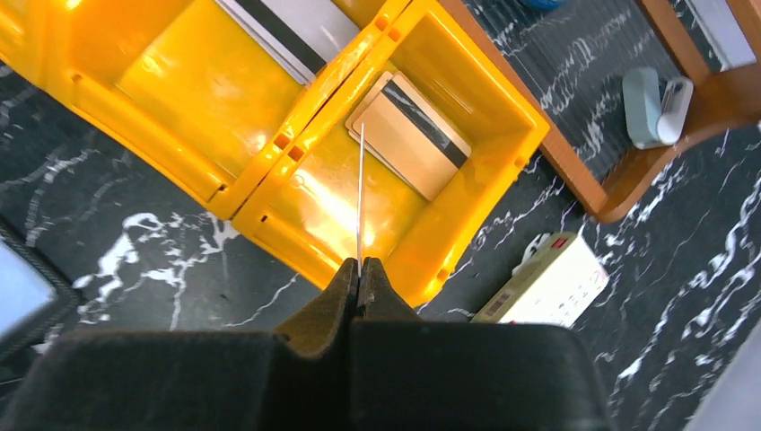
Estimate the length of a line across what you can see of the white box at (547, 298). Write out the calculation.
Physical span ~ 6.0 cm
Edge pixels: (519, 271), (573, 323)
Span in pixels = sqrt((573 - 519)**2 + (323 - 271)**2) = 75 px
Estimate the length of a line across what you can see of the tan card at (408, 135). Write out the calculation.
Physical span ~ 5.8 cm
Edge pixels: (385, 164), (432, 108)
Span in pixels = sqrt((432 - 385)**2 + (164 - 108)**2) = 73 px
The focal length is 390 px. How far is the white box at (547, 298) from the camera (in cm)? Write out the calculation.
Distance = focal length * physical span / span in pixels = 390 * 6.0 / 75 = 31.2 cm
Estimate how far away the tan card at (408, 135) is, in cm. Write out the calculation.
Distance = focal length * physical span / span in pixels = 390 * 5.8 / 73 = 31.0 cm
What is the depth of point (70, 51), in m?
0.192
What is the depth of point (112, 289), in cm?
25.6
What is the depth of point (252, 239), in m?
0.247
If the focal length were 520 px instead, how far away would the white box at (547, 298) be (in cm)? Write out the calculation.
Distance = focal length * physical span / span in pixels = 520 * 6.0 / 75 = 41.6 cm
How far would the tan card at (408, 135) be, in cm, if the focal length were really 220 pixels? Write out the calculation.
Distance = focal length * physical span / span in pixels = 220 * 5.8 / 73 = 17.5 cm
